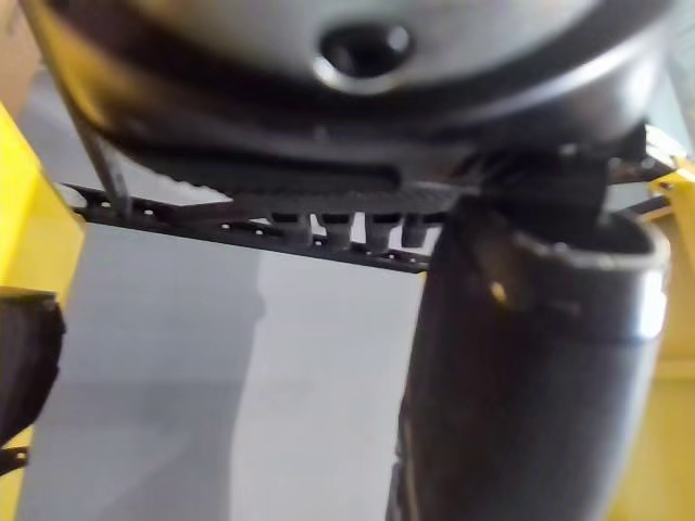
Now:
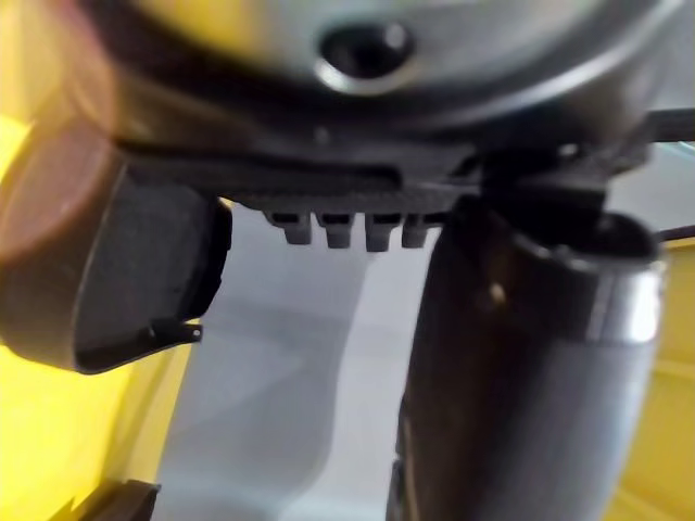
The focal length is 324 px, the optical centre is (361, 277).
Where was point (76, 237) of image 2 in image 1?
out of view
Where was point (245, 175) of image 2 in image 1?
on the gripper
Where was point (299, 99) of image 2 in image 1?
on the gripper
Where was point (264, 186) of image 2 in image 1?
on the gripper
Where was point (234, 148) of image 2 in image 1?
on the gripper
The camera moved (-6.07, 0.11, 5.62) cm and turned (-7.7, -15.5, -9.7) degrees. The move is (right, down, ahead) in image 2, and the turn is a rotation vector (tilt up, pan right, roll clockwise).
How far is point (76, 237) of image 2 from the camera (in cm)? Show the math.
In image 1: out of view, so can't triangulate
Depth ≈ 14.0 cm
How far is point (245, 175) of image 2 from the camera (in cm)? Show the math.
In image 1: it moves with the camera, so can't triangulate
Depth ≈ 6.2 cm
